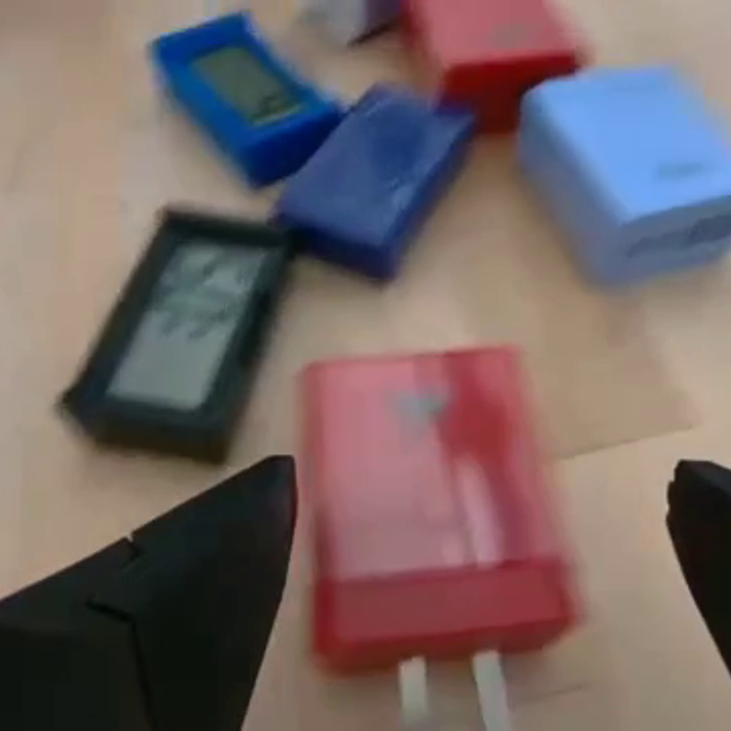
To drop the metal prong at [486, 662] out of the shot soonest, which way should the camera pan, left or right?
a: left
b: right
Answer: a
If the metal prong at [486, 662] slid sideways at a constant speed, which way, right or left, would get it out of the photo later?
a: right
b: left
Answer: b
